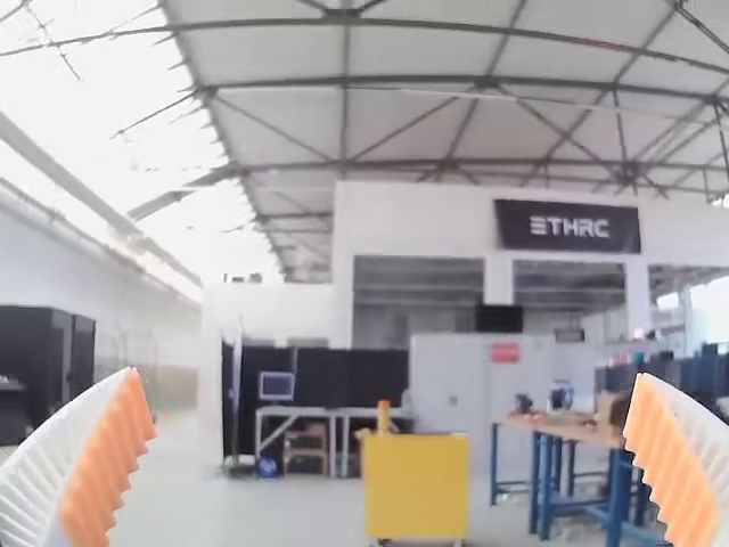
> Along the viewing direction, how far away is the surface at (548, 317)? Reply in plain English.
The estimated depth of the surface at (548, 317) from the camera is 21.1 feet.
> At what distance from the camera does the surface at (273, 429) appear? Reply in plain English.
Along the camera's viewing axis, the surface at (273, 429) is 21.3 feet out.
> Is the surface at (676, 274) less than 40 feet away from where the picture was taken?
Yep
